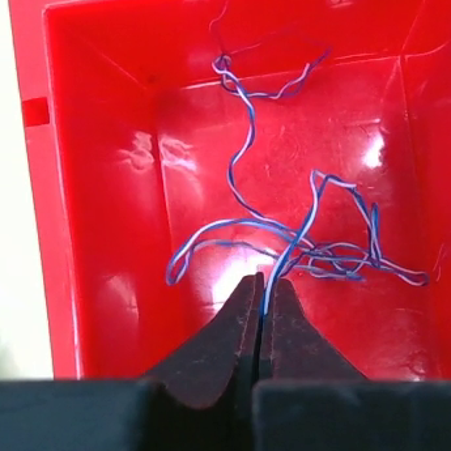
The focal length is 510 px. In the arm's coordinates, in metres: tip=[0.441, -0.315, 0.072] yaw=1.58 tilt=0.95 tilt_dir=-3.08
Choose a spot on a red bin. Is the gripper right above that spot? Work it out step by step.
Red bin: pixel (76, 171)
Where the gripper would land: (282, 279)
Gap right in the image: about -0.047 m
Gap up in the image: about 0.031 m
Image right, in the arm's axes = (cos(yaw), sin(yaw)) = (cos(1.58), sin(1.58)) = (-0.009, 1.000)
Image up, in the arm's axes = (-sin(yaw), cos(yaw)) = (-1.000, -0.009)
Move = gap right * image right + gap up * image up = -0.047 * (-0.009, 1.000) + 0.031 * (-1.000, -0.009) = (-0.031, -0.047) m
Goal = tip + move = (0.441, -0.315) + (-0.031, -0.047) = (0.410, -0.362) m
Distance to move = sqrt((-0.031)^2 + (-0.047)^2) = 0.056 m
Lined up (within 0.02 m)? 0.056 >= 0.02, so no
